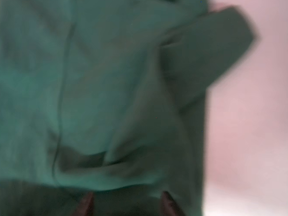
Looking at this frame, should the TCP go left to align with the green cloth at pixel (82, 88)? Answer in JSON.
Answer: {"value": true}
Along the approach direction, how far is the green cloth at pixel (82, 88) past the fingertips in millimeters? Answer in JSON.
Answer: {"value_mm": 68}
Up or down, and how much, to bring the fingers in line with the green cloth at pixel (82, 88) in the wrist camera picture in millimeters? Answer in JSON. Use signs: + is up.
Answer: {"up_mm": 49}
